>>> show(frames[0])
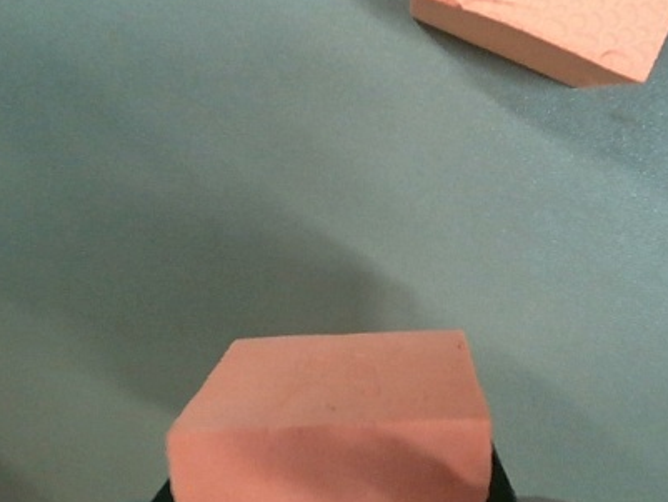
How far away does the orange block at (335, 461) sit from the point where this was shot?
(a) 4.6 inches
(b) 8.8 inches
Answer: a
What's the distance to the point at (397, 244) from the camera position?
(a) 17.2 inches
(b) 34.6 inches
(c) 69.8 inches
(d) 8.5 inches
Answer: d
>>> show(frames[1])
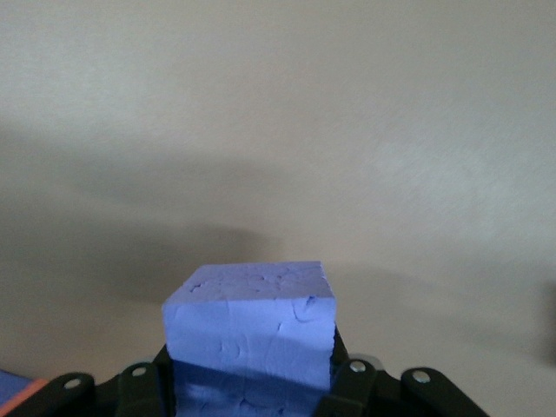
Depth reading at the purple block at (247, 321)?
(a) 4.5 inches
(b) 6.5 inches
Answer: a
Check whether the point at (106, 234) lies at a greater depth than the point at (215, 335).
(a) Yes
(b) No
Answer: a
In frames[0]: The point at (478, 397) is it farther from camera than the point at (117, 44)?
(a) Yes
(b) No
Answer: b
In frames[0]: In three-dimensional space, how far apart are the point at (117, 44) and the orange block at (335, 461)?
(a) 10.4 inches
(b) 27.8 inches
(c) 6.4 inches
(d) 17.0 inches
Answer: c
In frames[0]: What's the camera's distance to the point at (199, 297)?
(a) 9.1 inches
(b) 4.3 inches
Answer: a
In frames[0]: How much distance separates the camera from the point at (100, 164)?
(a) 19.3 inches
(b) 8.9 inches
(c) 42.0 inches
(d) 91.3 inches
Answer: b
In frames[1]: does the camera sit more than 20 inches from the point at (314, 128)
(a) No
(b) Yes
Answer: a
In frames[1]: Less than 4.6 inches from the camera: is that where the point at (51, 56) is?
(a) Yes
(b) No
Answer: b
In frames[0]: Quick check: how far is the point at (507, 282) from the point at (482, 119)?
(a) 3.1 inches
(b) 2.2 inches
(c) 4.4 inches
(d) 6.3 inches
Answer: b
